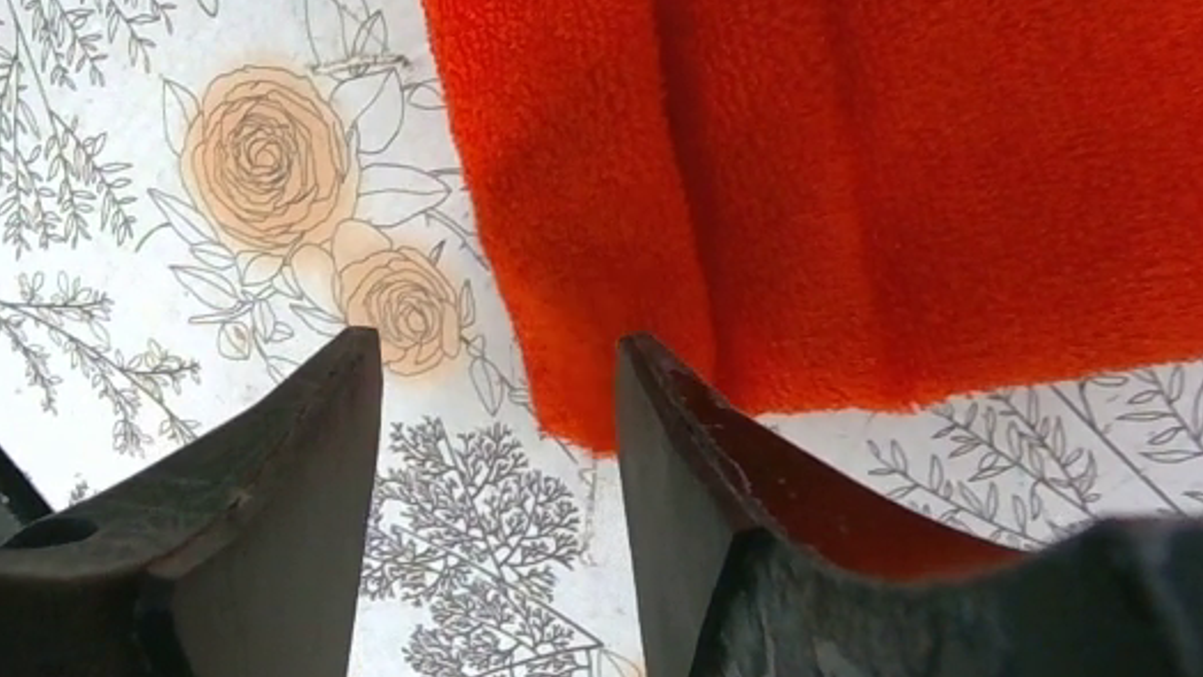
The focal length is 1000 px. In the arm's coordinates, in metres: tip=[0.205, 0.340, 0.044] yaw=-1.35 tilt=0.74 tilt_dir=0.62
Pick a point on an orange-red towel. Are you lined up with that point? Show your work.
Orange-red towel: pixel (947, 37)
Spot straight below the gripper: (537, 309)
Error right in the image ≈ 0.060 m
Error up in the image ≈ 0.046 m
Image right, in the arm's axes = (cos(yaw), sin(yaw)) = (cos(-1.35), sin(-1.35)) = (0.219, -0.976)
Image up, in the arm's axes = (-sin(yaw), cos(yaw)) = (0.976, 0.219)
Move = error right × image right + error up × image up = 0.060 × (0.219, -0.976) + 0.046 × (0.976, 0.219) = (0.058, -0.048) m
New position = tip + move = (0.205, 0.340) + (0.058, -0.048) = (0.263, 0.292) m
Distance to move = √(0.058² + (-0.048)²) = 0.075 m
Lined up (within 0.02 m)? 0.075 ≥ 0.02, so no
